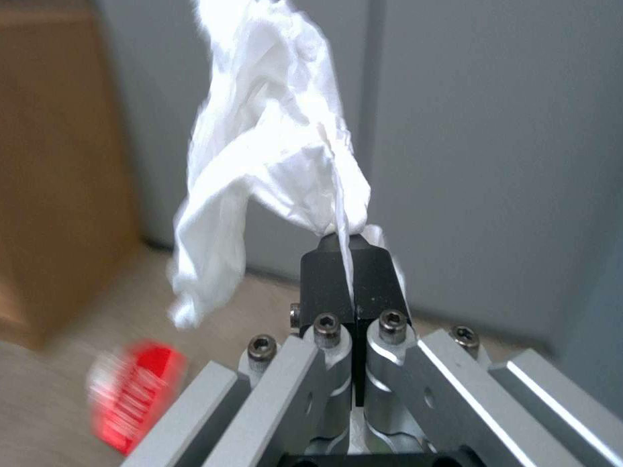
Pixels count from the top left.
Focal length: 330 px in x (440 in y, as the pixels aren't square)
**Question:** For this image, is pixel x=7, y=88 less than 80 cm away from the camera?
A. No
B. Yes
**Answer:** B.

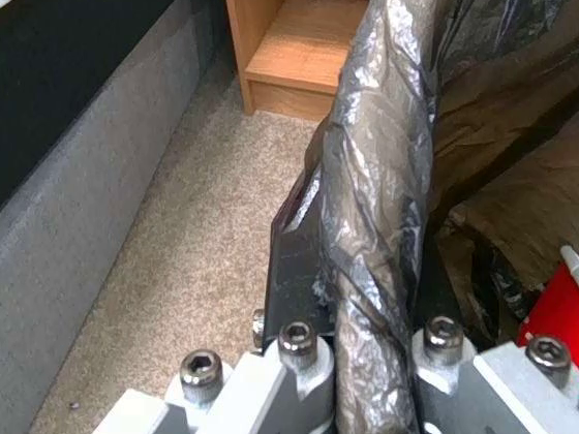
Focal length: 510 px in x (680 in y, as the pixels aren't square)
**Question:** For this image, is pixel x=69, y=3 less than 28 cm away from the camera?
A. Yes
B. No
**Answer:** B.

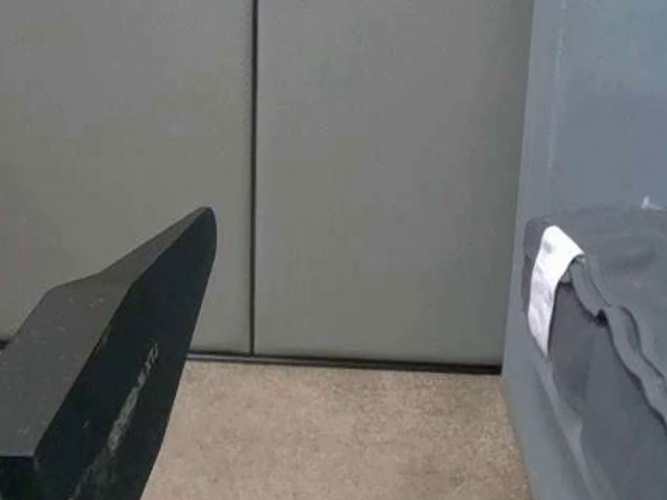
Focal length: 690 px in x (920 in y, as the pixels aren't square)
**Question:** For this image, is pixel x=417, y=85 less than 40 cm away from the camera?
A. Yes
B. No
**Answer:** B.

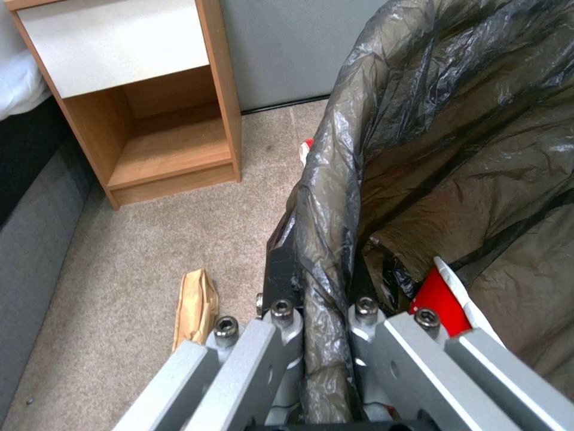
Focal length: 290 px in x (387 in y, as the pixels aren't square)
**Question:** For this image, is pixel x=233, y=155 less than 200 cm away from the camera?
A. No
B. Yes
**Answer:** B.

